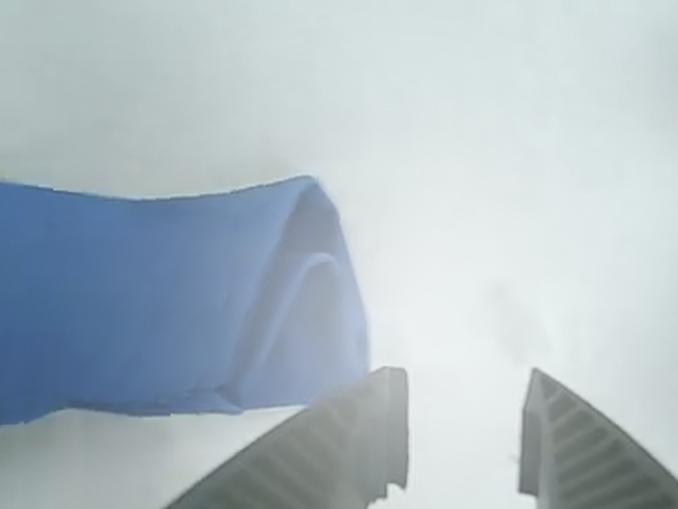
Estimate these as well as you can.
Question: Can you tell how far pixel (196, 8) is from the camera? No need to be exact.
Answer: 205 millimeters

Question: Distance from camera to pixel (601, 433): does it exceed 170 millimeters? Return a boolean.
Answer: false

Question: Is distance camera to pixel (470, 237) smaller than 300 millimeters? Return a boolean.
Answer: true

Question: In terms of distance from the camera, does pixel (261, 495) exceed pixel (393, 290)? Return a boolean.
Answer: false

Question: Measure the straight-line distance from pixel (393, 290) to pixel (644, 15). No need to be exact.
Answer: 86 millimeters

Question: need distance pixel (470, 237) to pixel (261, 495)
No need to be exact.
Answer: 101 millimeters

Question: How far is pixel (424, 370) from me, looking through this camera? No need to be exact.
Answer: 191 millimeters

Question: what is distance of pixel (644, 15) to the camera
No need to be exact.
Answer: 184 millimeters

